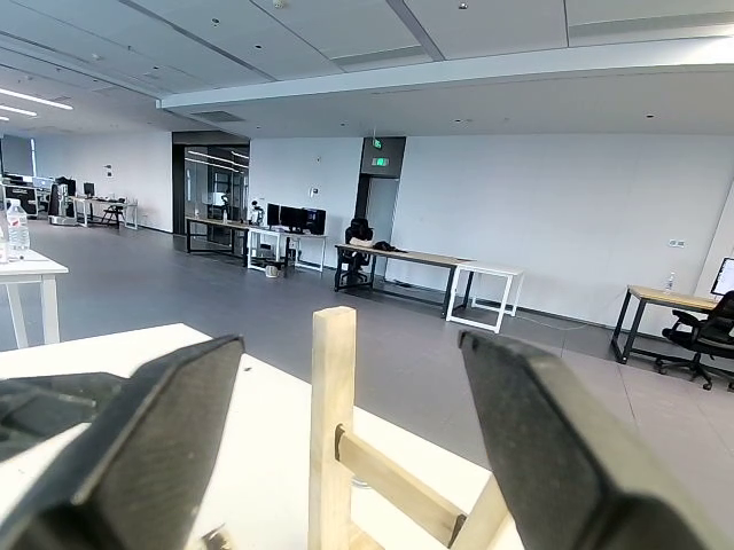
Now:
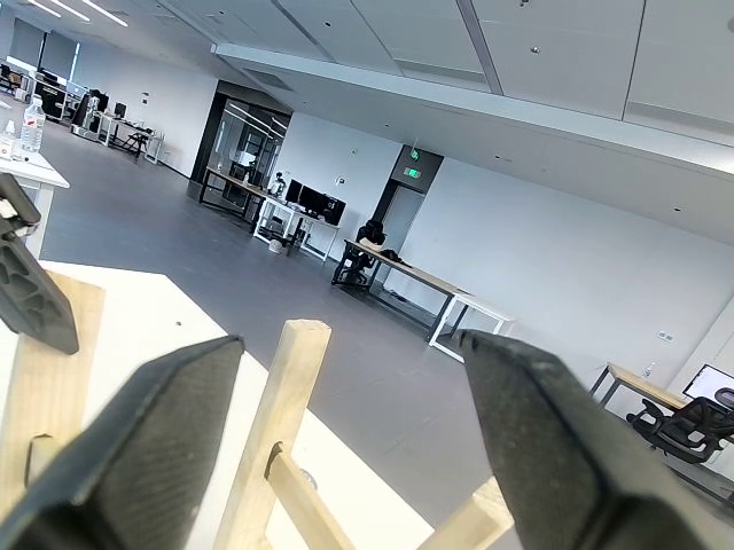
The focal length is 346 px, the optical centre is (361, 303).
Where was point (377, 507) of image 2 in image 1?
[443, 468]
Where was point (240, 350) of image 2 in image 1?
on the gripper
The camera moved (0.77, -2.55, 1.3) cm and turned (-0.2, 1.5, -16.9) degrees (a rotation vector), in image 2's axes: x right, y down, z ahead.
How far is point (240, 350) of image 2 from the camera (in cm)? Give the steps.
Same point in image 1: it moves with the camera, so can't triangulate
Depth by eye ~ 9.9 cm
